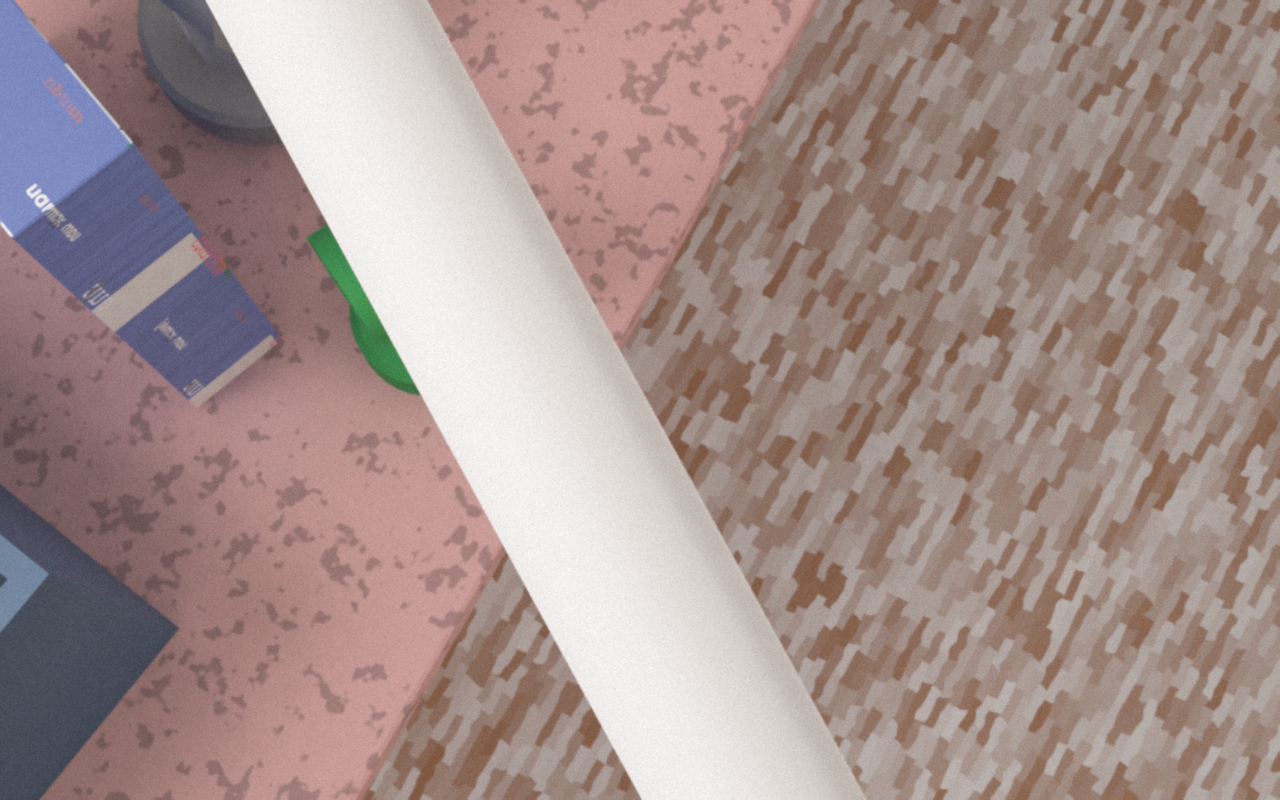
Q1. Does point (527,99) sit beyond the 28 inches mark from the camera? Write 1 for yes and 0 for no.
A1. 1

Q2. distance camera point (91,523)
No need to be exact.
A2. Roughly 39 inches.

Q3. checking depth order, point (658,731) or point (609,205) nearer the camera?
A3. Pretty sure it's point (658,731).

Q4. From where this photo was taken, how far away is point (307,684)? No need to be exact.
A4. Maybe 39 inches.

